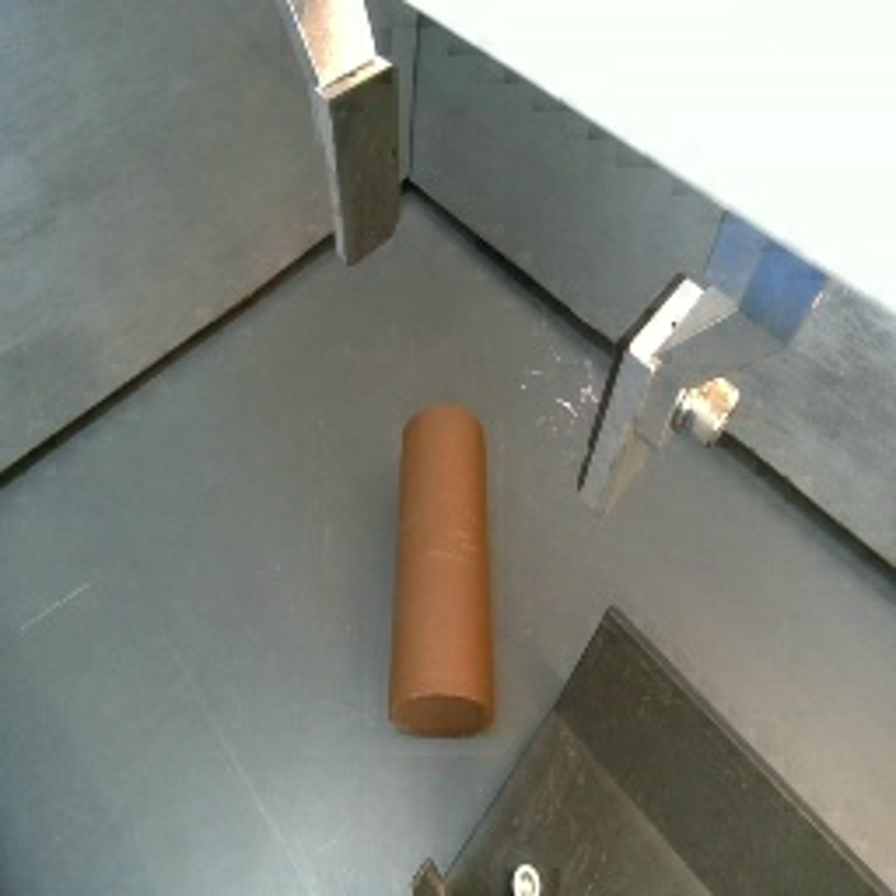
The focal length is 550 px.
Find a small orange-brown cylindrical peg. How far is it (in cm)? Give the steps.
Position in the image: (442, 575)
Edge pixels: (397, 572), (488, 572)
Span in pixels = 488 - 397 = 91 px
Physical span: about 3.7 cm
Distance from the camera = focal length * physical span / span in pixels = 550 * 3.7 / 91 = 22.4 cm
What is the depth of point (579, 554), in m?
0.262
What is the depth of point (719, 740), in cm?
18.8
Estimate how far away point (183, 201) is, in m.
0.311
